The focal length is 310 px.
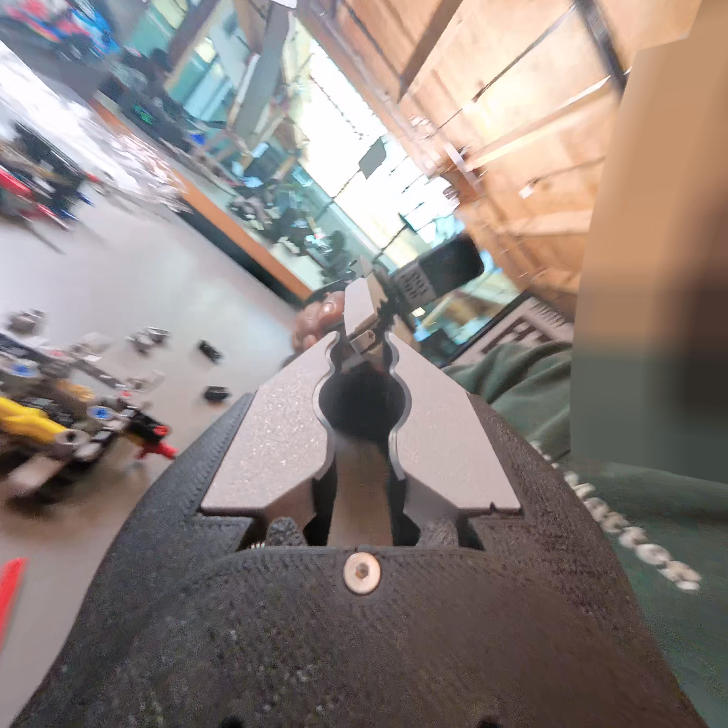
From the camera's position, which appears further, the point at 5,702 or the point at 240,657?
the point at 5,702

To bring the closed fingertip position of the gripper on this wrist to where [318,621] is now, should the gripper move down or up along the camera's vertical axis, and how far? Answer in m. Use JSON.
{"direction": "down", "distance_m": 0.052}

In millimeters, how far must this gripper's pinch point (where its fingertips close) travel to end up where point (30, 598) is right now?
151

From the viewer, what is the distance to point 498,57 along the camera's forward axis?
3092 millimetres

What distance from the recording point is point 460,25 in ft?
9.52

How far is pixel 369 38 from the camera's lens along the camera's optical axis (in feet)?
13.41

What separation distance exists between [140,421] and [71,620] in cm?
7.7

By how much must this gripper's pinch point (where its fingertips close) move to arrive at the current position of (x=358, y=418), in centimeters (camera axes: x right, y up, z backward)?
(-0.8, -8.8, -26.2)

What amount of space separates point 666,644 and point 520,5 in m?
4.20

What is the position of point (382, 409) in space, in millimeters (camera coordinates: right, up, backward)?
(27, -67, -451)

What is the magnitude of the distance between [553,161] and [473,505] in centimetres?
476.0

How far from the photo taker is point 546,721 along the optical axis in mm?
37

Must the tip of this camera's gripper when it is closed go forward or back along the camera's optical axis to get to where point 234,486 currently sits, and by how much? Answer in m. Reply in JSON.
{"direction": "back", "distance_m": 0.085}

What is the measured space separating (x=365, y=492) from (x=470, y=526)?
0.26 meters

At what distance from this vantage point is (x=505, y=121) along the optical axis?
3.61 metres

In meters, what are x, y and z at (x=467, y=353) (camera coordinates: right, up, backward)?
(0.289, 0.030, -0.854)

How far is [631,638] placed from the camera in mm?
47

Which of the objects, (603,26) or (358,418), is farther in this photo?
(603,26)

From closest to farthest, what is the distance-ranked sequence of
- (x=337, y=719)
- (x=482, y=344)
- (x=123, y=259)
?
(x=337, y=719), (x=123, y=259), (x=482, y=344)

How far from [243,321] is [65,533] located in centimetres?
33.4

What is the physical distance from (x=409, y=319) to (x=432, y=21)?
15.349 ft

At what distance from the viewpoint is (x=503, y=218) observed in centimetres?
498.5

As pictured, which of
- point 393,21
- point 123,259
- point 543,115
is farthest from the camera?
point 393,21

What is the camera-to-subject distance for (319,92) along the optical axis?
188.35 inches

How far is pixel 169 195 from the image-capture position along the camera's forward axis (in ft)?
1.65

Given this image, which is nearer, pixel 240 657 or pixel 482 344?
pixel 240 657

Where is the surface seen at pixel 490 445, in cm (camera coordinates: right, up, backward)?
(3.2, -2.1, -7.8)
